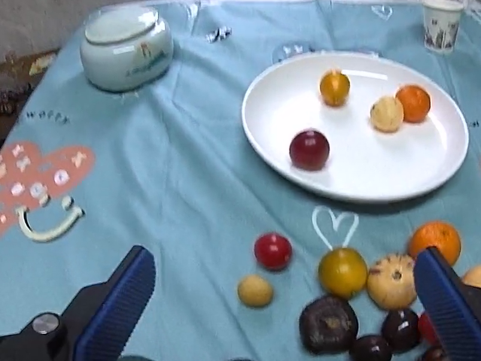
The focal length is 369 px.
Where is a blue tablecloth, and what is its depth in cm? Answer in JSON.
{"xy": [187, 200], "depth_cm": 33.6}
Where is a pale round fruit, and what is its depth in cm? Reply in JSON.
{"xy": [386, 114], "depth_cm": 39.1}
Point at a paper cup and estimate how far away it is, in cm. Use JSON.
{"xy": [442, 25], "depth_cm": 52.5}
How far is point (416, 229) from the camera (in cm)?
31.8
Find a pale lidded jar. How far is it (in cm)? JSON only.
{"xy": [126, 47], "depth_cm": 42.5}
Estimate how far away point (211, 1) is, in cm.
66.1
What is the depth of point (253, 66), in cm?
50.2
